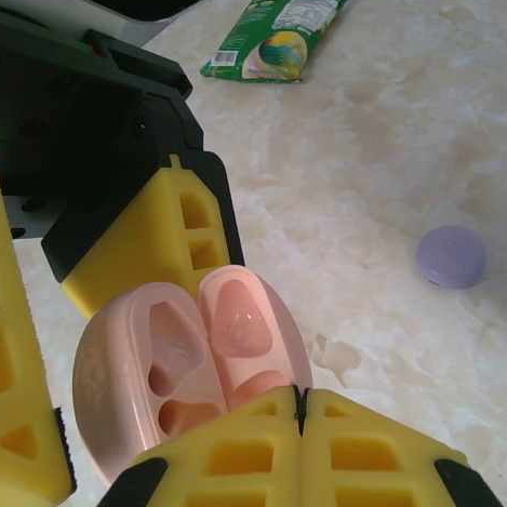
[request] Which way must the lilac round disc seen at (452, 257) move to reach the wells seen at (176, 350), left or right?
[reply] left
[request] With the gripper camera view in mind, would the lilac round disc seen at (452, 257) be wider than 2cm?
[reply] Yes.
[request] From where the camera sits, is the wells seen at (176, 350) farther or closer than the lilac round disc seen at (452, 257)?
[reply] closer
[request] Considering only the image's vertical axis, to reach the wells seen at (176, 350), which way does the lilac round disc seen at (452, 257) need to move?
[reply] down
